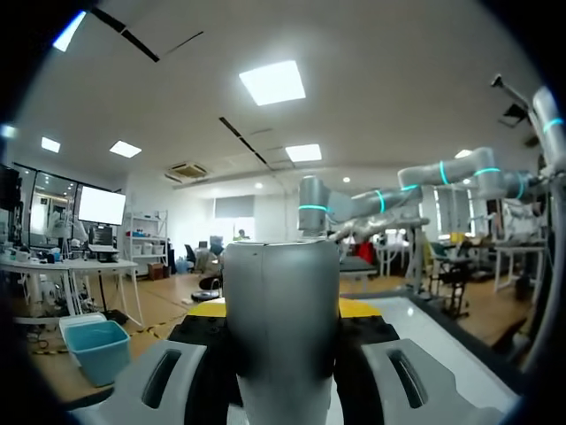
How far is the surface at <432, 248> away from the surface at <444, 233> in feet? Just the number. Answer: 7.8
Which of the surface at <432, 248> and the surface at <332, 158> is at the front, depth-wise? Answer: surface at <432, 248>
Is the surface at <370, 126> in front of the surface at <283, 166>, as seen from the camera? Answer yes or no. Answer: Yes
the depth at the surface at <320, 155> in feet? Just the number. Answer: 11.4
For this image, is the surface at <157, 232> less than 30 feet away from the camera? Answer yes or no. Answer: Yes
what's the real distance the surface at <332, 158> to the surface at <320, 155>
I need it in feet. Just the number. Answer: 1.0
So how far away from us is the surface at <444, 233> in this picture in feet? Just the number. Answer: 11.4
